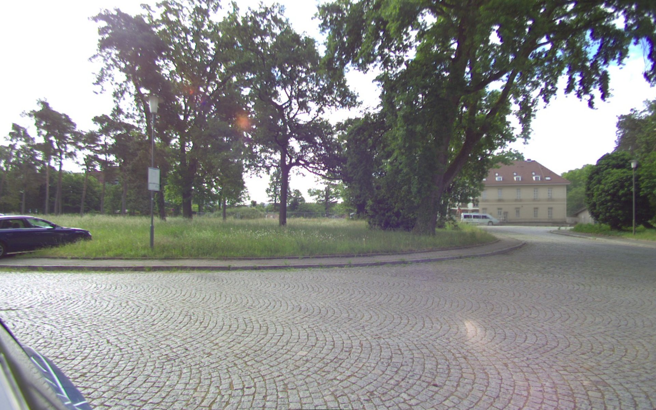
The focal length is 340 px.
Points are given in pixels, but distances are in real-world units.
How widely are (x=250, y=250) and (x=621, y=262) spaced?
12069 mm

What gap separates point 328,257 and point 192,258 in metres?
4.49

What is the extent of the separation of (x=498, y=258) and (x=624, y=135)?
72.1 meters

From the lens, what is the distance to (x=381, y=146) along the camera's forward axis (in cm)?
2034

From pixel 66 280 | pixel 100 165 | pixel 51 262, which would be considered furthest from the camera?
pixel 100 165

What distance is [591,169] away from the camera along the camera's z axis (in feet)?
97.0

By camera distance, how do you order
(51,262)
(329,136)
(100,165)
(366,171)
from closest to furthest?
(51,262), (366,171), (329,136), (100,165)

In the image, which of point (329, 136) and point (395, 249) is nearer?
point (395, 249)

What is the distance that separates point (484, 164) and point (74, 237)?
23.9 m

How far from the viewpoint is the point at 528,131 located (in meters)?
24.6

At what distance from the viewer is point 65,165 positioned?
2559 inches

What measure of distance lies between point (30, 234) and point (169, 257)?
5.83m

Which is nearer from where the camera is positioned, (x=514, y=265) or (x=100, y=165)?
(x=514, y=265)

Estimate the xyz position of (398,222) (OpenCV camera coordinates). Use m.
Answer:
(5.91, 1.41, 26.55)

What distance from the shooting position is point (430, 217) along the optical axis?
19.5 metres

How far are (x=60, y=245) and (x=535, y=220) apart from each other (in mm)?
69132

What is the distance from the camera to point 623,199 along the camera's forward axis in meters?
26.5

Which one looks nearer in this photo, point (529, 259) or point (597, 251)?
point (529, 259)

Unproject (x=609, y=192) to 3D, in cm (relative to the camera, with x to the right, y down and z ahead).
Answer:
(2296, -90, 2735)

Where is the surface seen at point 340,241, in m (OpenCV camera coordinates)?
(0.74, 1.55, 14.49)

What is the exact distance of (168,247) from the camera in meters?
11.7

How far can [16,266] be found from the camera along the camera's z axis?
986cm

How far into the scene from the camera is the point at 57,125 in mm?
57372
